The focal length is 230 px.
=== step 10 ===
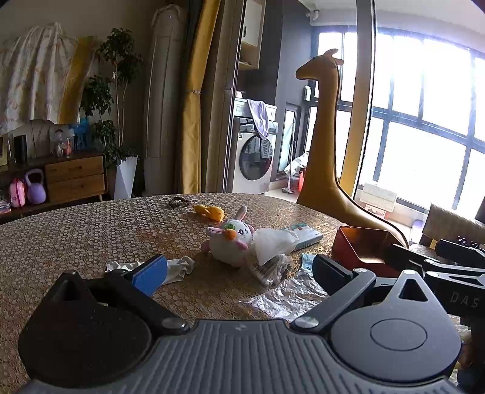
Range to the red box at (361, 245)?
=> 56.7 cm
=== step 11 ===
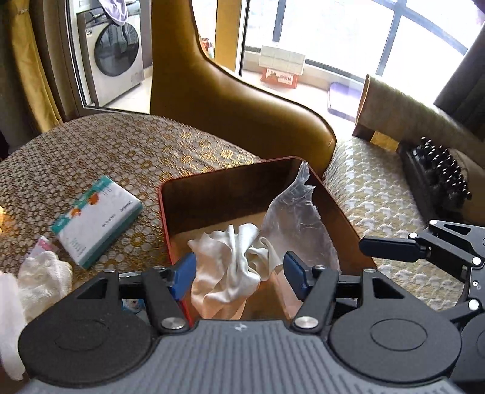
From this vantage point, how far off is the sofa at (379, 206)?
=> 39.5 cm
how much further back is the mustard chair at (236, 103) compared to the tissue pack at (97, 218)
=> 35.8 cm
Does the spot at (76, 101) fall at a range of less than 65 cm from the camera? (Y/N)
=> N
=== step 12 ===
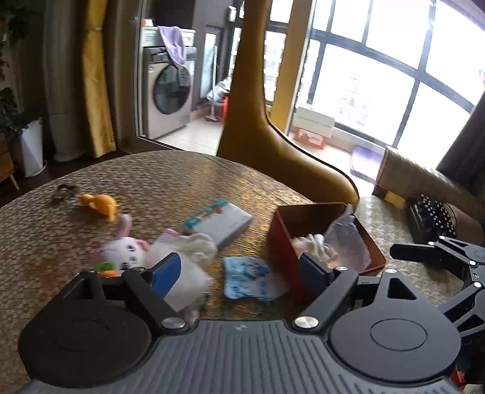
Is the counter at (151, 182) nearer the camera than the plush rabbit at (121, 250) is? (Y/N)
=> N
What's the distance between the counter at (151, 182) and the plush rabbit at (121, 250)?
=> 29.9 cm
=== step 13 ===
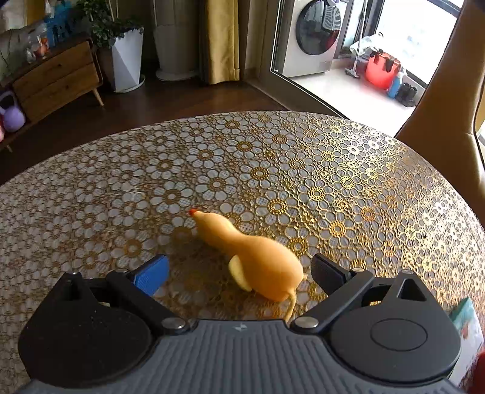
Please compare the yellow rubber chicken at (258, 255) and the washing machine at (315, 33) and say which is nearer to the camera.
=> The yellow rubber chicken
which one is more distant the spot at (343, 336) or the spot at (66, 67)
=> The spot at (66, 67)
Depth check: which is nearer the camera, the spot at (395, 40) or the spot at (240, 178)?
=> The spot at (240, 178)
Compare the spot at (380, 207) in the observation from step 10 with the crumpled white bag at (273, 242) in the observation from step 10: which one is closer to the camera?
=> The crumpled white bag at (273, 242) in the observation from step 10
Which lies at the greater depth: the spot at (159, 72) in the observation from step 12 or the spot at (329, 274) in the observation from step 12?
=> The spot at (159, 72) in the observation from step 12
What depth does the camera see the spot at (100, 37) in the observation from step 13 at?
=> 79.3 cm
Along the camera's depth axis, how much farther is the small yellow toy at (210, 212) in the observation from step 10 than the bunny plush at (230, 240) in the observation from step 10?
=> 22.6 cm
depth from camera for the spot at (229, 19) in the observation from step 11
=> 62.7 cm
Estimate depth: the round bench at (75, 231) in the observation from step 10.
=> 50.5 cm
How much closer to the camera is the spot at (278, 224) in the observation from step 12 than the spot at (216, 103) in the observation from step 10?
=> 132.5 cm
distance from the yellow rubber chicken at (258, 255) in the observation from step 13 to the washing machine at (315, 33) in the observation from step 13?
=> 168.1 cm
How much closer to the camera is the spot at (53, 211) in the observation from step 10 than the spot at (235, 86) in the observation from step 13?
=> 68.3 cm
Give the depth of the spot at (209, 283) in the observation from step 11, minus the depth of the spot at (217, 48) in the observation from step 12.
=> -201.4 cm
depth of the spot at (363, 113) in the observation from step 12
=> 209.4 cm
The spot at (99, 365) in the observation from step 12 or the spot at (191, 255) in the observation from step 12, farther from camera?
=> The spot at (191, 255) in the observation from step 12
